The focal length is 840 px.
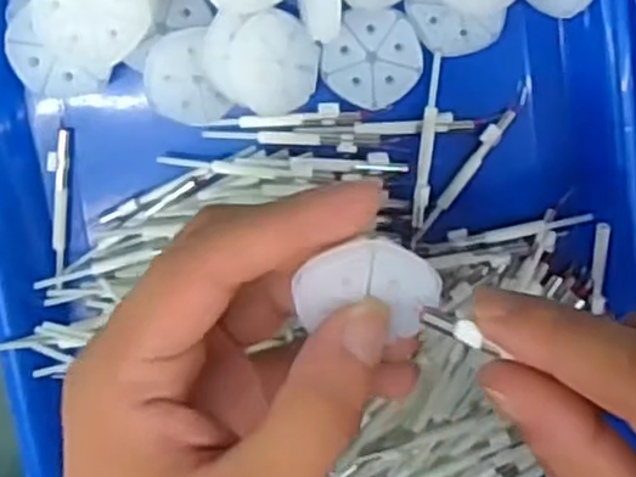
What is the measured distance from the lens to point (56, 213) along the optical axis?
1.127 feet

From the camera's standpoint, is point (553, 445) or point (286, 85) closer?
point (553, 445)

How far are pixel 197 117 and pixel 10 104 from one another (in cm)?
7.0

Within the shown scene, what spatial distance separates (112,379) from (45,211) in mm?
136

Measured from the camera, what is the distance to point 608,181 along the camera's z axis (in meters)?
0.32

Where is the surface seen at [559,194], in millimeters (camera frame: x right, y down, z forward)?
(99, -19, 340)

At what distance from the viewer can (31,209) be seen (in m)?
0.34

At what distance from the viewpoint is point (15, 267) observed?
33.3cm

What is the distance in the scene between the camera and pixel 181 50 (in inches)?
12.21

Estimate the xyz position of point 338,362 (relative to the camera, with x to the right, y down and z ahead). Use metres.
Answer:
(0.006, 0.030, 0.218)

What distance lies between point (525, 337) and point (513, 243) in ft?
0.42

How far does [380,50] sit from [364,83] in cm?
1.4

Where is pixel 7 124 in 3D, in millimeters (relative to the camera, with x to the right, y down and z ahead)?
(-116, -44, 324)

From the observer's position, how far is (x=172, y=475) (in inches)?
8.89

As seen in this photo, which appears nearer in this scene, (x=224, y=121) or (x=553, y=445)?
(x=553, y=445)

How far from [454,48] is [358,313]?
0.461 ft

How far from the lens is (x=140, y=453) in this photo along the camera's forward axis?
0.23 meters

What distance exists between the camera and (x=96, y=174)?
0.35 m

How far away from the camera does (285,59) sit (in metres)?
0.31

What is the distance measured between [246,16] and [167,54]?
3.3cm
